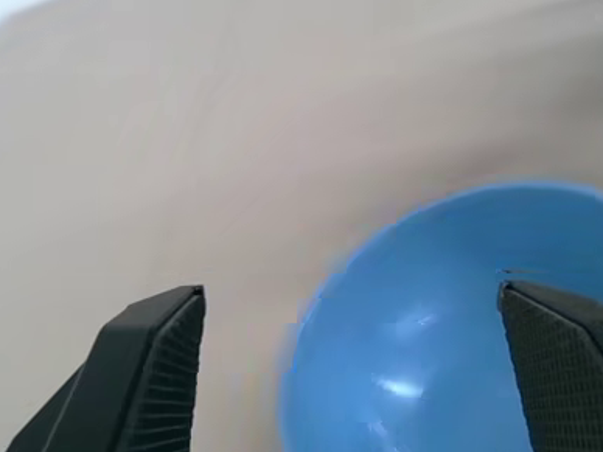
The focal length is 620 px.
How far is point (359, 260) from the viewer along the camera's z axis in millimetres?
248

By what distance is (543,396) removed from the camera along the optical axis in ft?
0.282

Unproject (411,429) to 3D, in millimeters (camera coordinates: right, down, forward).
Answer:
(42, 79, 234)

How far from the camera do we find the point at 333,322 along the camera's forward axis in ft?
0.797

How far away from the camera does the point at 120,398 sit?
6.6 centimetres

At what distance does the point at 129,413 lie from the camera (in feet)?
0.215

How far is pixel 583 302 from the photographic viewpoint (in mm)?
86

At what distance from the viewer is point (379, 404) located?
0.240m

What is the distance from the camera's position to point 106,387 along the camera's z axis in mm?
68

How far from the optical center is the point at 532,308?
0.091 metres

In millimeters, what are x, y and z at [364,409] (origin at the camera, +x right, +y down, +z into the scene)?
(24, 72, 236)

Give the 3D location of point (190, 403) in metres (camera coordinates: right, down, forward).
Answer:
(-0.016, 0.026, 0.087)
